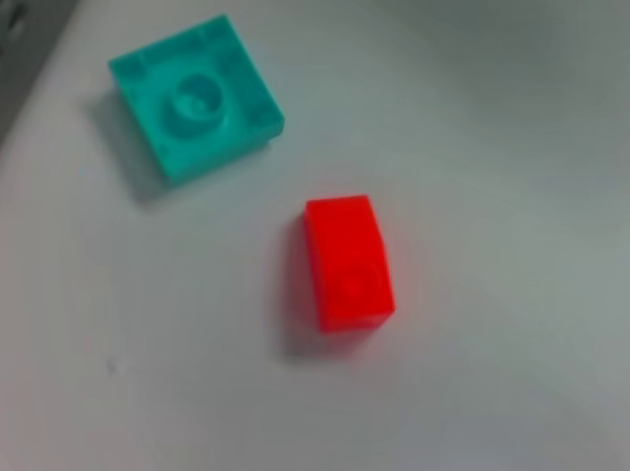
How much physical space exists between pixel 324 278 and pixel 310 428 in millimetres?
37

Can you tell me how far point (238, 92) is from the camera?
211 millimetres

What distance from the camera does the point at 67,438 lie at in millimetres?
193

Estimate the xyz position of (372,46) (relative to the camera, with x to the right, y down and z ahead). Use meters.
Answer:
(0.015, -0.050, 0.226)

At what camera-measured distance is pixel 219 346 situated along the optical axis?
20.2 cm

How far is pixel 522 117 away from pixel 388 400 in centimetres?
8.4

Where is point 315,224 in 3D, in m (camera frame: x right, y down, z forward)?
(0.000, -0.003, 0.199)

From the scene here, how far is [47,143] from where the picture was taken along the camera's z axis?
0.210 m

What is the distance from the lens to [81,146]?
0.211 metres

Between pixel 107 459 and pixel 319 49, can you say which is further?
pixel 319 49

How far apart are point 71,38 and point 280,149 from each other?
59 millimetres

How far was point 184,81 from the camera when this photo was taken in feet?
0.686

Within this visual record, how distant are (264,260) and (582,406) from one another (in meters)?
0.086

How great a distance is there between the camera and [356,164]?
21.7 centimetres

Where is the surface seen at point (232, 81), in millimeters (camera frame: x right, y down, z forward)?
(-20, -38, 211)

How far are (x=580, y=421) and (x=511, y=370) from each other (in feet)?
0.068

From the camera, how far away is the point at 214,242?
0.683ft

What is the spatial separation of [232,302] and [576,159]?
98mm

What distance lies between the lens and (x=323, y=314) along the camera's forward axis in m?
0.195
